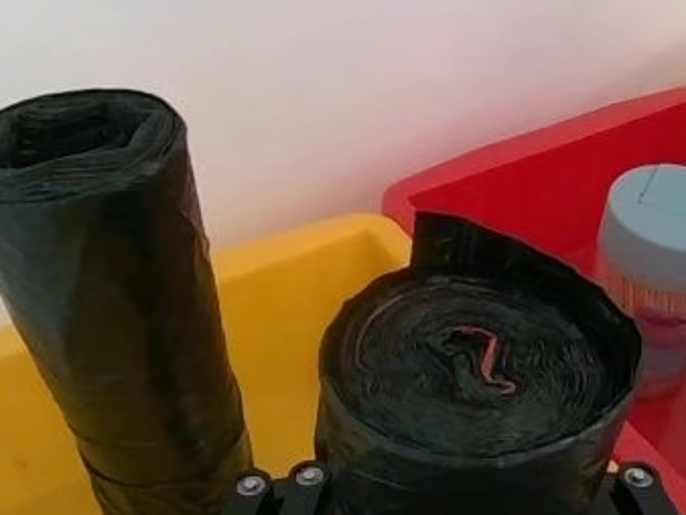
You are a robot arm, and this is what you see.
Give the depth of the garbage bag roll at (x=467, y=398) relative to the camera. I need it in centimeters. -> Depth: 11.5 centimeters.
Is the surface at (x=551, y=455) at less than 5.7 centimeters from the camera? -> no
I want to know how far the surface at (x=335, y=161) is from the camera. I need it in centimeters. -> Somewhere near 32.8 centimeters.
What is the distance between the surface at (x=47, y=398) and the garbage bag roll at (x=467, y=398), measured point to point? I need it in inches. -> About 7.6 inches apart.
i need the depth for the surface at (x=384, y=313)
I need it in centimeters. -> 13.2 centimeters from the camera.
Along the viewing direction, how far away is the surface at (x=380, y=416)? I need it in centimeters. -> Estimated at 11.3 centimeters.
